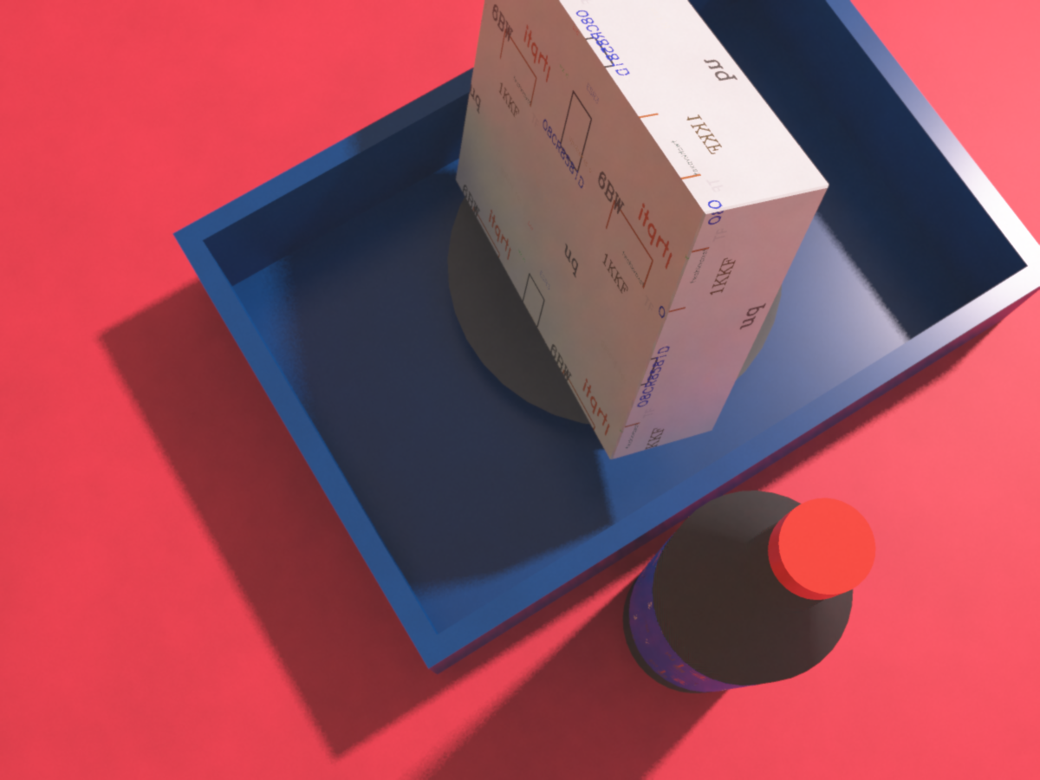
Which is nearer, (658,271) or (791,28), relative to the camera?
(658,271)

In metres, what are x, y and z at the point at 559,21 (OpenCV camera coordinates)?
(0.017, -0.161, 0.552)

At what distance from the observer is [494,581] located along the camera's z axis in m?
0.685

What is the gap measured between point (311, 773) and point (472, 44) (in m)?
0.432

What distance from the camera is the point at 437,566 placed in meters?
0.687

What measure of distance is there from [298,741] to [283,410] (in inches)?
6.99

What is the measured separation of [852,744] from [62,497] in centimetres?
44.7

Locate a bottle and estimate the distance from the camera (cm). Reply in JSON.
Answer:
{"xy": [748, 592], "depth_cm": 45.0}

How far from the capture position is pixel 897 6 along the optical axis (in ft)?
2.555

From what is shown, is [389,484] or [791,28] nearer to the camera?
[389,484]

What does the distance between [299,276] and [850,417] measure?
1.061ft

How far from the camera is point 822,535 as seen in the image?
0.393 m

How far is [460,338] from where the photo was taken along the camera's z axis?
72.0cm

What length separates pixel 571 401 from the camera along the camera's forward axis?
694mm

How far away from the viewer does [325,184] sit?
0.680 meters

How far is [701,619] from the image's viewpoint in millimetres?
481

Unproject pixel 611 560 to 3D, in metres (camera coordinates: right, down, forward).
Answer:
(0.047, 0.088, 0.656)
